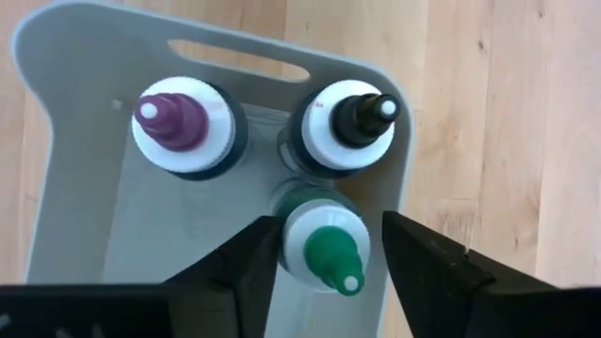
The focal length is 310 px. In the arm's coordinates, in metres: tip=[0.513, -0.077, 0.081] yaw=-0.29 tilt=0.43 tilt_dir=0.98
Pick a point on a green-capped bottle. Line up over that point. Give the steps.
Green-capped bottle: pixel (323, 246)
Going straight down, the gripper lands at: (331, 222)
Offset right in the picture ≈ -0.009 m
Offset up in the picture ≈ -0.003 m
Picture right, in the arm's axes = (cos(yaw), sin(yaw)) = (cos(-0.29), sin(-0.29)) = (0.958, -0.286)
Picture up, in the arm's axes = (-sin(yaw), cos(yaw)) = (0.286, 0.958)
Move = offset right × picture right + offset up × picture up = -0.009 × (0.958, -0.286) + (-0.003) × (0.286, 0.958) = (-0.009, 0.000) m
Target = tip + move = (0.513, -0.077) + (-0.009, 0.000) = (0.504, -0.077) m
Length of the move = √((-0.009)² + 0.000²) = 0.009 m
Lined up before moving (within 0.02 m)? 0.009 < 0.02, so yes
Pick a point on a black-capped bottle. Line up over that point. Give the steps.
Black-capped bottle: pixel (349, 127)
Going straight down, the gripper lands at: (331, 222)
Offset right in the picture ≈ -0.002 m
Offset up in the picture ≈ 0.029 m
Picture right, in the arm's axes = (cos(yaw), sin(yaw)) = (cos(-0.29), sin(-0.29)) = (0.958, -0.286)
Picture up, in the arm's axes = (-sin(yaw), cos(yaw)) = (0.286, 0.958)
Move = offset right × picture right + offset up × picture up = -0.002 × (0.958, -0.286) + 0.029 × (0.286, 0.958) = (0.006, 0.028) m
Target = tip + move = (0.513, -0.077) + (0.006, 0.028) = (0.519, -0.049) m
Length of the move = √(0.006² + 0.028²) = 0.029 m
Lined up before moving (within 0.02 m)? 0.029 ≥ 0.02, so no
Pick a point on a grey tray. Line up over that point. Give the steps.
Grey tray: pixel (65, 141)
Going straight down, the gripper lands at: (331, 222)
Offset right in the picture ≈ -0.106 m
Offset up in the picture ≈ 0.032 m
Picture right, in the arm's axes = (cos(yaw), sin(yaw)) = (cos(-0.29), sin(-0.29)) = (0.958, -0.286)
Picture up, in the arm's axes = (-sin(yaw), cos(yaw)) = (0.286, 0.958)
Move = offset right × picture right + offset up × picture up = -0.106 × (0.958, -0.286) + 0.032 × (0.286, 0.958) = (-0.092, 0.061) m
Target = tip + move = (0.513, -0.077) + (-0.092, 0.061) = (0.421, -0.016) m
Length of the move = √((-0.092)² + 0.061²) = 0.110 m
Lined up before moving (within 0.02 m)? 0.110 ≥ 0.02, so no
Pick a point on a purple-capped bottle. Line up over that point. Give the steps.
Purple-capped bottle: pixel (181, 127)
Going straight down, the gripper lands at: (331, 222)
Offset right in the picture ≈ -0.045 m
Offset up in the picture ≈ 0.027 m
Picture right, in the arm's axes = (cos(yaw), sin(yaw)) = (cos(-0.29), sin(-0.29)) = (0.958, -0.286)
Picture up, in the arm's axes = (-sin(yaw), cos(yaw)) = (0.286, 0.958)
Move = offset right × picture right + offset up × picture up = -0.045 × (0.958, -0.286) + 0.027 × (0.286, 0.958) = (-0.035, 0.039) m
Target = tip + move = (0.513, -0.077) + (-0.035, 0.039) = (0.478, -0.038) m
Length of the move = √((-0.035)² + 0.039²) = 0.052 m
Lined up before moving (within 0.02 m)? 0.052 ≥ 0.02, so no
